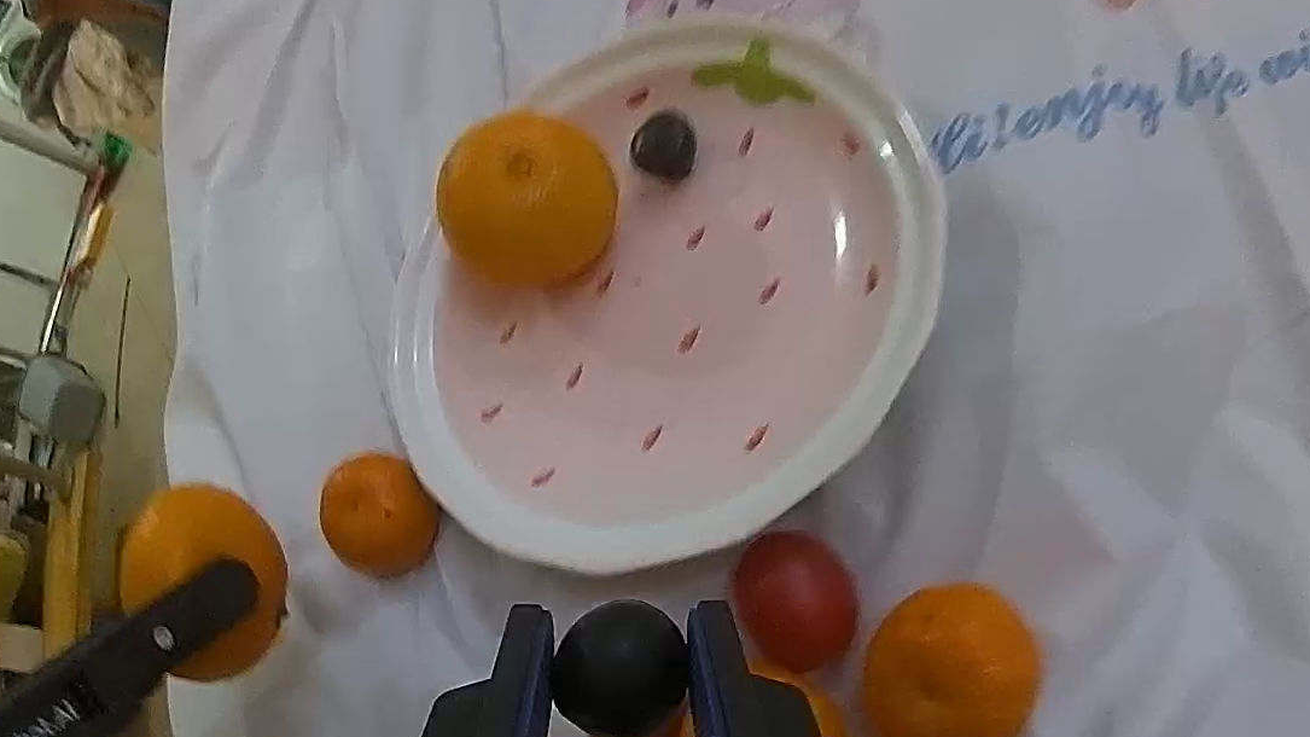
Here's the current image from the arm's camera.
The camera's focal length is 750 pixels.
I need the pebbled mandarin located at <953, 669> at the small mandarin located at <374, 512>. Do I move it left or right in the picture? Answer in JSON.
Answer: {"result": "left"}
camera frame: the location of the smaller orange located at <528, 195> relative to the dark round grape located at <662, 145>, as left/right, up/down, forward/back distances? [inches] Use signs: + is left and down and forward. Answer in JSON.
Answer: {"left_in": 1.7, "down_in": 1.0, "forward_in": -0.7}
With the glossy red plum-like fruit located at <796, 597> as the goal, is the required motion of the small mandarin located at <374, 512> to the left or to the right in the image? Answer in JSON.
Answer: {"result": "right"}
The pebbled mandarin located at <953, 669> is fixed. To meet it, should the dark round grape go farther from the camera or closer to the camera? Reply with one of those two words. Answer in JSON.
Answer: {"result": "closer"}
